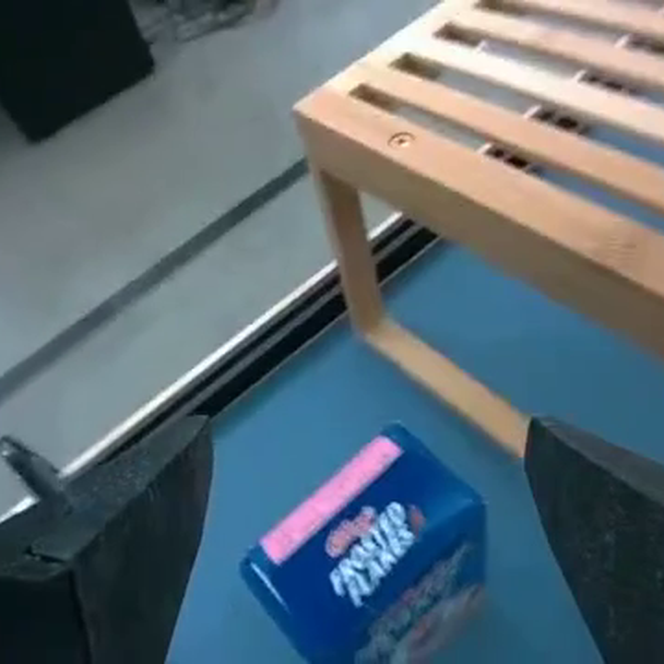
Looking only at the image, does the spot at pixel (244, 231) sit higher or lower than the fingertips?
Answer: higher
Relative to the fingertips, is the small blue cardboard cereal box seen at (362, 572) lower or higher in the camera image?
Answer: lower
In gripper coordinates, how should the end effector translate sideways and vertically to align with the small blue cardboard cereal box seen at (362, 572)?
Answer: 0.3 cm to the right; 7.3 cm down
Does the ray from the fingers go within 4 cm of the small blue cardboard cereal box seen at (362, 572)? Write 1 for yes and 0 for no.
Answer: 0
